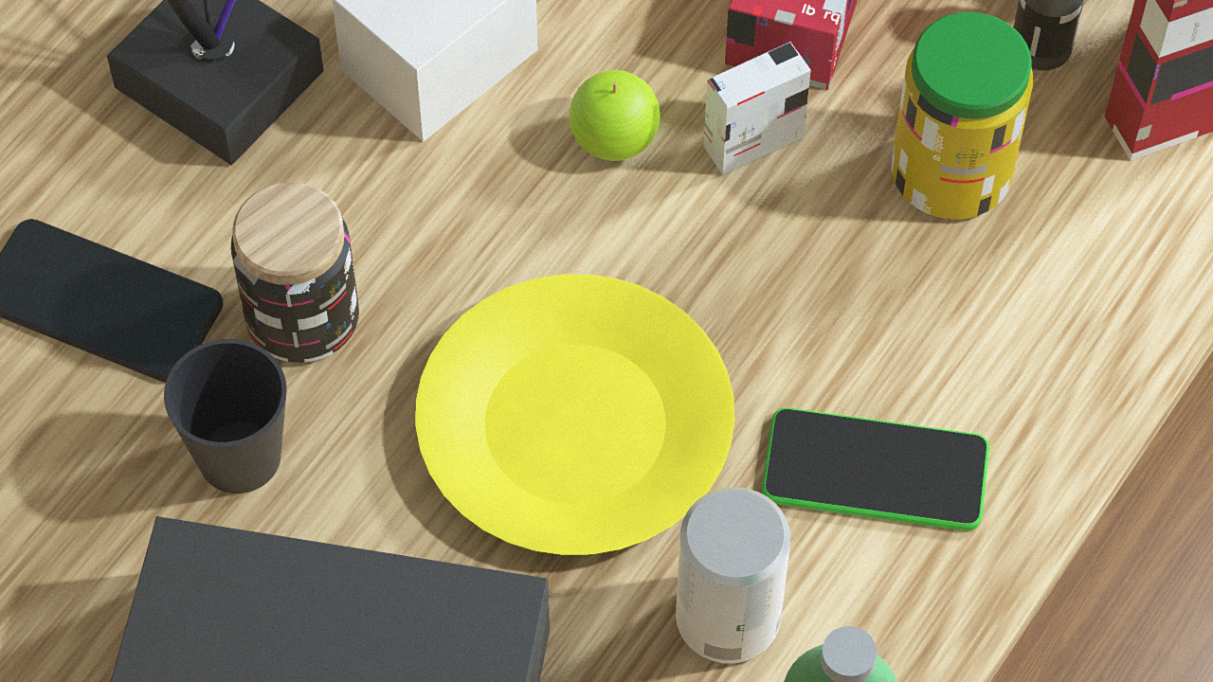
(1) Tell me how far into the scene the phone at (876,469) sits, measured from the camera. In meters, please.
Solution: It's about 1.96 metres away.
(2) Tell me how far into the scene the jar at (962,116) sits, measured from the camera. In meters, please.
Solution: It's about 1.95 metres away.
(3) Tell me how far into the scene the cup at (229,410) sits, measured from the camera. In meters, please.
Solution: It's about 1.97 metres away.
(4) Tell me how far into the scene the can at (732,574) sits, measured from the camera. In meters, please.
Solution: It's about 1.80 metres away.
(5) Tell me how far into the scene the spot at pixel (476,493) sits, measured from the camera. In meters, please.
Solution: It's about 1.94 metres away.
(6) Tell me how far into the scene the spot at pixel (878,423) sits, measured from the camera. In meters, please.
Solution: It's about 1.97 metres away.
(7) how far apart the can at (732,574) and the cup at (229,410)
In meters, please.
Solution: My estimate is 0.37 metres.
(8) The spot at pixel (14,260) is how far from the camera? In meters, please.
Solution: Its depth is about 2.04 metres.
